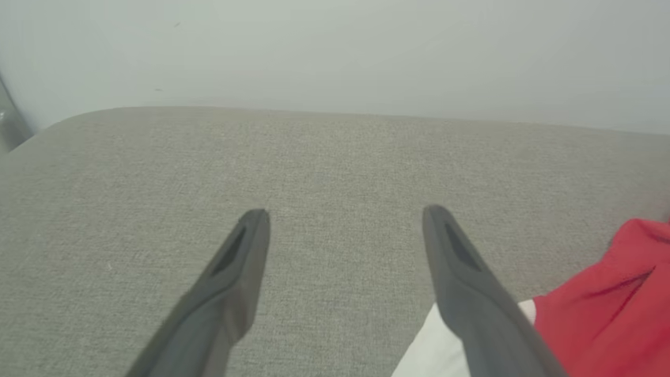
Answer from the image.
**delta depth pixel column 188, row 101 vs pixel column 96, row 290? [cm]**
About 43.4 centimeters.

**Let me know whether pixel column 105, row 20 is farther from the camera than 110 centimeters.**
Nope

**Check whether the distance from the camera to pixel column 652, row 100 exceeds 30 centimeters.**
Yep

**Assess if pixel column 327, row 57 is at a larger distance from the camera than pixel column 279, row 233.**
Yep

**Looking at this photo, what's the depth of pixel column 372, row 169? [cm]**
I'd say 35.9 centimeters.

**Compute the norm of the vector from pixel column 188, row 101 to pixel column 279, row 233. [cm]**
It's about 48.9 centimeters.

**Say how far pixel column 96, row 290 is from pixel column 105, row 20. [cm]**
52.7 centimeters or so.

